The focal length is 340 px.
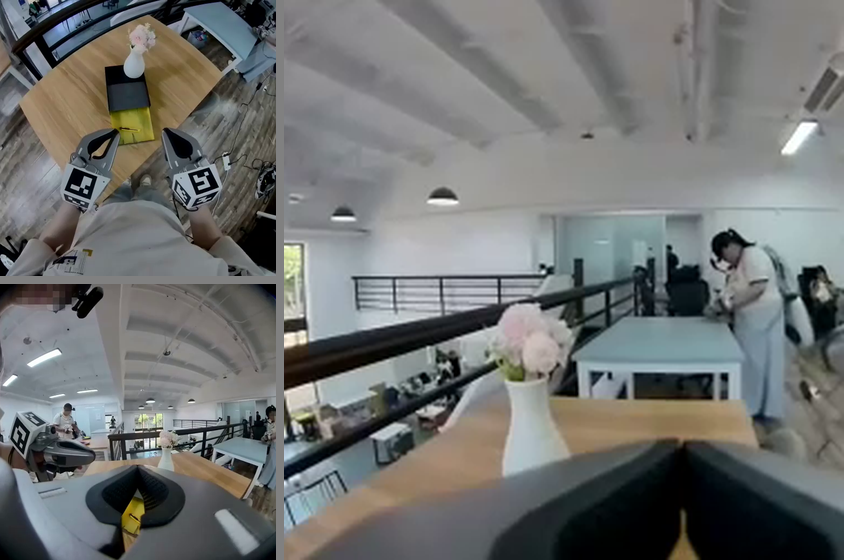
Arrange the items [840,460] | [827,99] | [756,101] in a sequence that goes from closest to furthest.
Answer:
1. [840,460]
2. [827,99]
3. [756,101]

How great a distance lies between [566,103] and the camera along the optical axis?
5.289 metres

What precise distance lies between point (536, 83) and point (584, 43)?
1.410 metres

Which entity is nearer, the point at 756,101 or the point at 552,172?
the point at 756,101

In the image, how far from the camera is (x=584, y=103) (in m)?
5.193

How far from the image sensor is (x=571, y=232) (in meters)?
6.234

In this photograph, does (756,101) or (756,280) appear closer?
(756,280)

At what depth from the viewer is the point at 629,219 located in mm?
5837

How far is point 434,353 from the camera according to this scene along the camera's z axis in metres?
10.575

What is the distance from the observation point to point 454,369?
34.408ft

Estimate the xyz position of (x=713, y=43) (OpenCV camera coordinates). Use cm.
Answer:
(134.5, -242.0, 272.1)

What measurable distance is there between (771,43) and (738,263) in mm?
2598

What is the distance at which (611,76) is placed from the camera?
4125 millimetres

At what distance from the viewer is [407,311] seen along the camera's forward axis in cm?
741.8

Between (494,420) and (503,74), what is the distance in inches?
193.86

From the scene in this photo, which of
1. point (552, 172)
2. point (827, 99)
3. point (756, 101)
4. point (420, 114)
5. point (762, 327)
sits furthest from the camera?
point (552, 172)

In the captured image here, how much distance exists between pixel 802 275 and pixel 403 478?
5.752 meters

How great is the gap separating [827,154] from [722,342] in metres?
5.220

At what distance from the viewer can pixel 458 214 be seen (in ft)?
22.462

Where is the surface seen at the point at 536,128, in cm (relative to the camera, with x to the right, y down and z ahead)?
(-57.0, -268.3, 588.5)

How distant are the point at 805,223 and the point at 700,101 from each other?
280.7cm

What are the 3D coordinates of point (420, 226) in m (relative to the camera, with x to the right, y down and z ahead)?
(-2.990, -1.080, 7.158)

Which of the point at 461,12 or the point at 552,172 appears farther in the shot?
the point at 552,172
